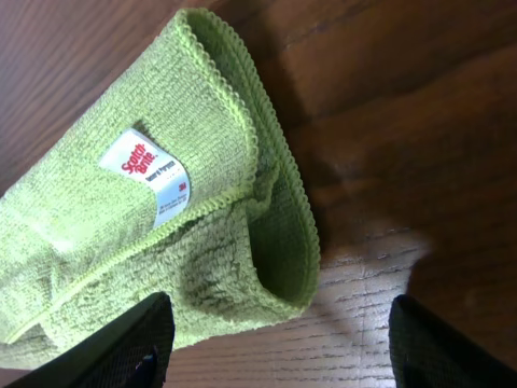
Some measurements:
Should the little white tag go left or right, in this view, to end up in line with the gripper?
A. left
B. right
-> B
Is the cloth at x=65, y=257 farther from the gripper's fingertips than 9.4 centimeters, taking the shortest straight path?
A. Yes
B. No
-> A
To get to the cloth at x=65, y=257, what vertical direction in the photo does the little white tag need to move in?
A. up
B. down
-> B
